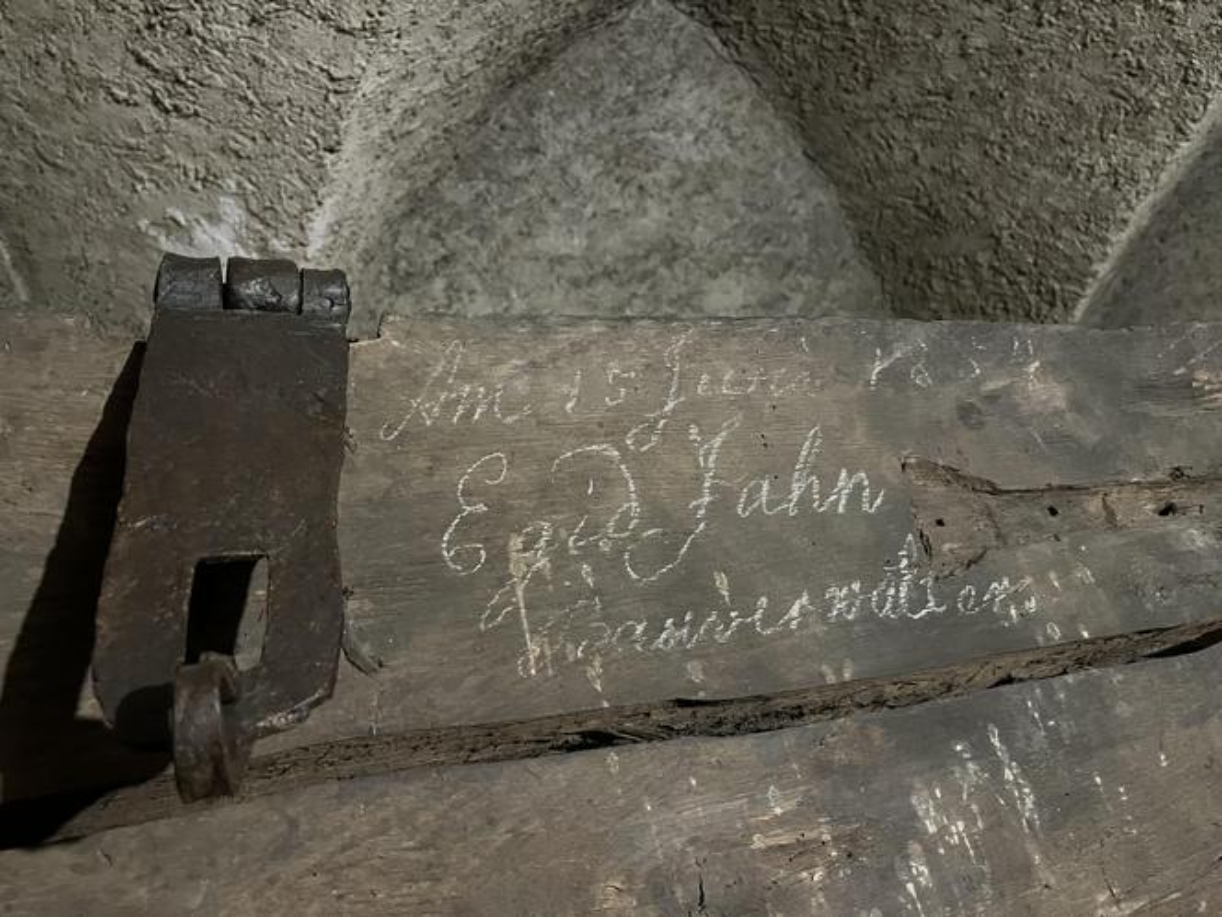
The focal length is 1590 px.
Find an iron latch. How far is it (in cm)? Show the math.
Position in the image: (227, 512)
Edge pixels: (194, 796), (260, 262)
Apparent size = √((260 - 194)² + (796 - 262)²) = 538 px
True size ≈ 16.5 cm
Depth = focal length × true size / apparent size = 1590 × 16.5 / 538 = 48.8 cm
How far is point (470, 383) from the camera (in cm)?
56.7
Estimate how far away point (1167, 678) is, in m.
0.602
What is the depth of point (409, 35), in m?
0.632
